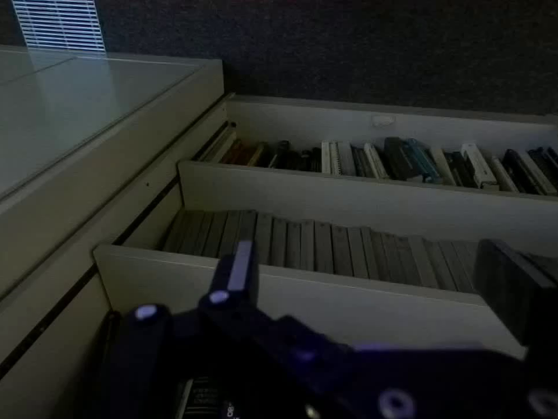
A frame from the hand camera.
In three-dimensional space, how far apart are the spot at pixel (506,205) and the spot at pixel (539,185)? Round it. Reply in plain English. I get 20 cm.
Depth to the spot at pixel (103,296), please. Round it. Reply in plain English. Looks like 74 cm.
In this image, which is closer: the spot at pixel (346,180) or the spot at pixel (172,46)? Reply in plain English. The spot at pixel (346,180) is closest.
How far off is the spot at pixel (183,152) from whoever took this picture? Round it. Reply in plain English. Approximately 101 cm.
